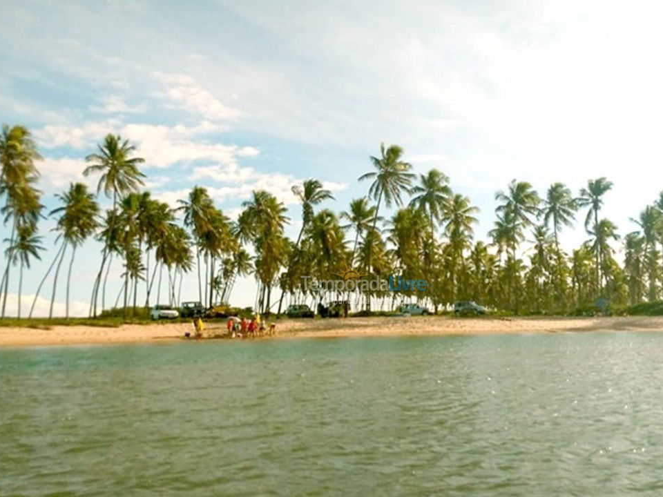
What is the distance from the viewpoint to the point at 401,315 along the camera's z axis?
7461 cm

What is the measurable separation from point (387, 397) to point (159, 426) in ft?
23.7

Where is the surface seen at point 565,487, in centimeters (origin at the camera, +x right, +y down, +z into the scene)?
(364, 372, 918)

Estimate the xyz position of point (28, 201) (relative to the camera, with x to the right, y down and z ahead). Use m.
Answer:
(-30.46, -4.69, 62.88)

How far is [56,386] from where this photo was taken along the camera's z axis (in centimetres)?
2235

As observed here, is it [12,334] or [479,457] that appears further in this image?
[12,334]

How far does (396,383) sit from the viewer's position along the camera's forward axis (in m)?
22.4

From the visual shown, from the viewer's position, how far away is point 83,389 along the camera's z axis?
21537 millimetres

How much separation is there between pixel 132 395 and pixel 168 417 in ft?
16.1

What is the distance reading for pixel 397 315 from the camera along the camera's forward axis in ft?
242

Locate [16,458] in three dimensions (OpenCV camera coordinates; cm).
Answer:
(-594, 399, 1182)

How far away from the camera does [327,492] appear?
30.2 feet

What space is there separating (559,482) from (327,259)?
228 ft

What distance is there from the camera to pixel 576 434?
1296 cm

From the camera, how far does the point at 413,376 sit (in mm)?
24483

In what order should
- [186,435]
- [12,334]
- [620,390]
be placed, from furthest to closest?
[12,334] > [620,390] > [186,435]

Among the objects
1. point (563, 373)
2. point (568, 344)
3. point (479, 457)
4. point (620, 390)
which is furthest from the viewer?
point (568, 344)

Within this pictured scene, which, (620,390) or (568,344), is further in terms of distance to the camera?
(568,344)

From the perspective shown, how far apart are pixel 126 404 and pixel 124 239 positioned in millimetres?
56750

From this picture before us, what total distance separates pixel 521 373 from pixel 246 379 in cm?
1114

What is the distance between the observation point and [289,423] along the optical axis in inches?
582

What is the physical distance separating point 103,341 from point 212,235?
31.7 meters

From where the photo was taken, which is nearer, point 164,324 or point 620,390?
point 620,390
